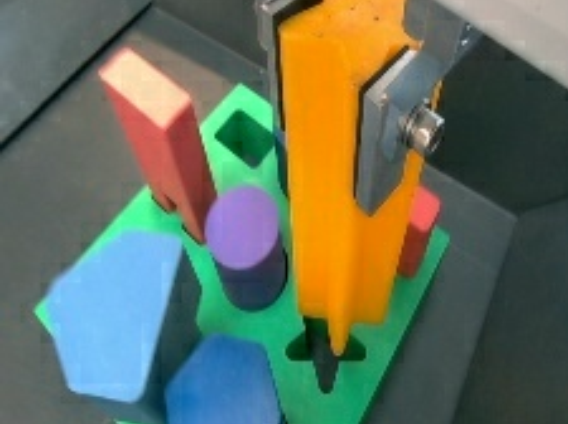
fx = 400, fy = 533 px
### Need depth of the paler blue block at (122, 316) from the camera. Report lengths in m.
Roughly 0.181 m from the viewpoint.

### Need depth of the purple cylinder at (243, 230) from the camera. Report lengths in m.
Roughly 0.260 m from the viewpoint.

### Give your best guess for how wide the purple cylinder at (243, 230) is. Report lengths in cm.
I'd estimate 4.5 cm.

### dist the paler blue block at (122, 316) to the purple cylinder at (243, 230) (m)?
They're about 0.093 m apart.

